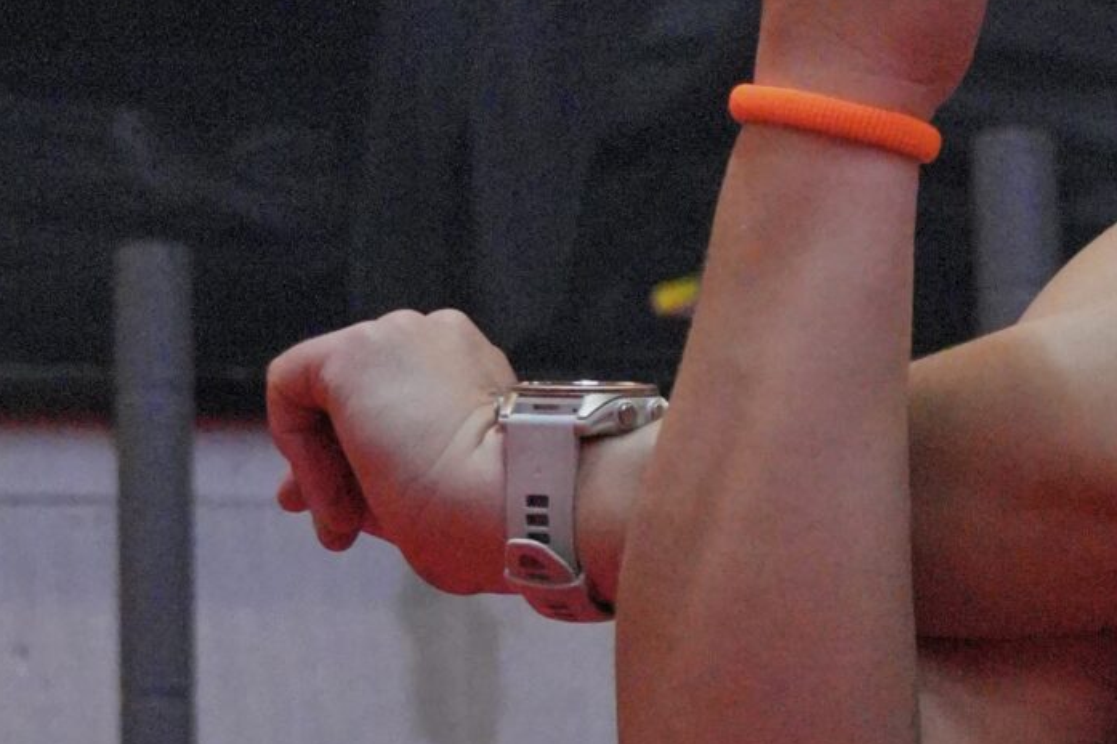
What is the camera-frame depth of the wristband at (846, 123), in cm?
197.0
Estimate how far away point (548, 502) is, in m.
2.06
